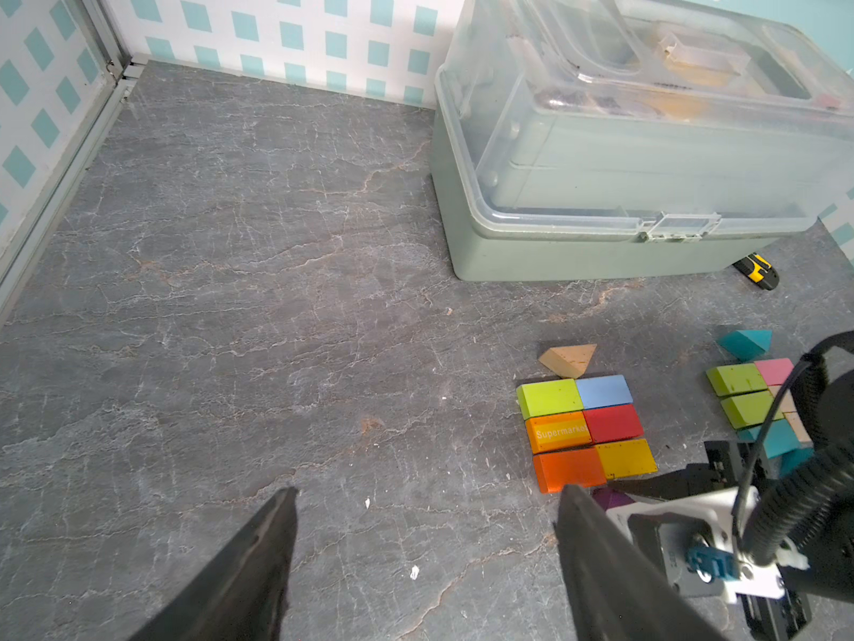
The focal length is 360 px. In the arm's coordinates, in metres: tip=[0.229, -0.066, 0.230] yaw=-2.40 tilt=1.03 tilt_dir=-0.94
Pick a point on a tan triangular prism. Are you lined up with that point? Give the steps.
Tan triangular prism: pixel (568, 359)
Spot straight below the gripper: (370, 533)
Gap right in the picture: about 0.188 m
Gap up in the picture: about 0.146 m
Picture right, in the arm's axes = (cos(yaw), sin(yaw)) = (cos(-2.40), sin(-2.40)) = (-0.737, -0.675)
Picture up, in the arm's axes = (-sin(yaw), cos(yaw)) = (0.675, -0.737)
Move = gap right * picture right + gap up * picture up = 0.188 * (-0.737, -0.675) + 0.146 * (0.675, -0.737) = (-0.040, -0.235) m
Target = tip + move = (0.229, -0.066) + (-0.040, -0.235) = (0.189, -0.301) m
Length of the move = sqrt((-0.040)^2 + (-0.235)^2) = 0.238 m
Lined up (within 0.02 m)? 0.238 >= 0.02, so no
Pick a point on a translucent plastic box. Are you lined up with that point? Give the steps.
Translucent plastic box: pixel (642, 118)
Spot straight below the gripper: (370, 533)
Gap right in the picture: about 0.170 m
Gap up in the picture: about 0.250 m
Picture right, in the arm's axes = (cos(yaw), sin(yaw)) = (cos(-2.40), sin(-2.40)) = (-0.737, -0.675)
Picture up, in the arm's axes = (-sin(yaw), cos(yaw)) = (0.675, -0.737)
Move = gap right * picture right + gap up * picture up = 0.170 * (-0.737, -0.675) + 0.250 * (0.675, -0.737) = (0.043, -0.299) m
Target = tip + move = (0.229, -0.066) + (0.043, -0.299) = (0.272, -0.365) m
Length of the move = sqrt(0.043^2 + (-0.299)^2) = 0.302 m
Lined up (within 0.02 m)? 0.302 >= 0.02, so no
